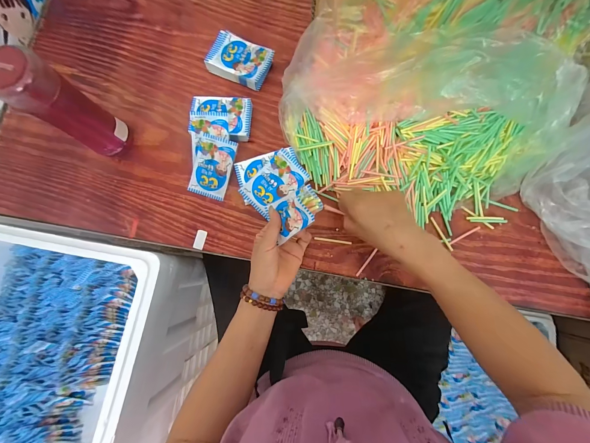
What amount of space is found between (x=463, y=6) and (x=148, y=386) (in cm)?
79.9

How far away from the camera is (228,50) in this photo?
477 millimetres

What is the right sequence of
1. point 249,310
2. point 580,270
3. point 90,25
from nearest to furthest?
point 249,310 → point 580,270 → point 90,25

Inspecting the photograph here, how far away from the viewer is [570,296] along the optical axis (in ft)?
1.333

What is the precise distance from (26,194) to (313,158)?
1.741ft

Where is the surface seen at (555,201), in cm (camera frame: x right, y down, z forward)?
(37.1, -2.8, 37.0)

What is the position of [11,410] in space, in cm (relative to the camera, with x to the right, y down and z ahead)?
(-54.6, 36.3, 50.0)

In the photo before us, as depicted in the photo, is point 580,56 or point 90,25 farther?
point 90,25

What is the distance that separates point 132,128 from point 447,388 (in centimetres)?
99.5

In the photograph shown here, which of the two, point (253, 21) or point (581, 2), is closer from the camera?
point (581, 2)

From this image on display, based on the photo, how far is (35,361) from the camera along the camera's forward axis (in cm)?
52.3

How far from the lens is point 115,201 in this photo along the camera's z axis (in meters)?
0.461

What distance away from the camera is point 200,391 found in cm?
33.1

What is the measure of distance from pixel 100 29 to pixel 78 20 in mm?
56

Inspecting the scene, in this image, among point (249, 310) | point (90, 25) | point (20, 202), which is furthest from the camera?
point (90, 25)

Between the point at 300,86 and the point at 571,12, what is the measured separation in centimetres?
39.5

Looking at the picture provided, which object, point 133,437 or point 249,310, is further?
point 133,437

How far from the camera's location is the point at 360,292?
3.322 feet

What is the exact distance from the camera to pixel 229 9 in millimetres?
524

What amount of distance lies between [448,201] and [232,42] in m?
0.473

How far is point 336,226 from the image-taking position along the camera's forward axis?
0.437 metres

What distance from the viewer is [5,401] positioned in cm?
50.2

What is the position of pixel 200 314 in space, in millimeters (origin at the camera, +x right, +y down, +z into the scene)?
(-302, 296, 829)
